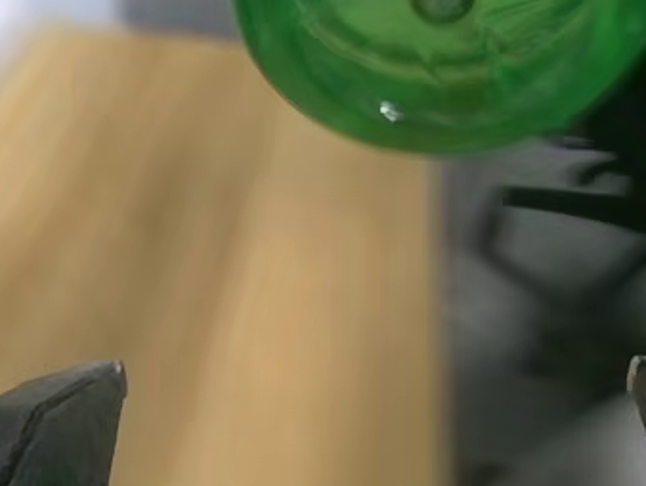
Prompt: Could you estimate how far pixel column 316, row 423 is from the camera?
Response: 310 mm

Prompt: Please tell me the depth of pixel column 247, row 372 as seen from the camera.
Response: 327 mm

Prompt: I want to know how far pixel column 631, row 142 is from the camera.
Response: 925 mm

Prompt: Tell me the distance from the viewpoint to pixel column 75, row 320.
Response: 340 mm

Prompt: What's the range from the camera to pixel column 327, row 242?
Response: 401 mm

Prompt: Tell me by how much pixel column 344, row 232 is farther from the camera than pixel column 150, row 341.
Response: 75 mm

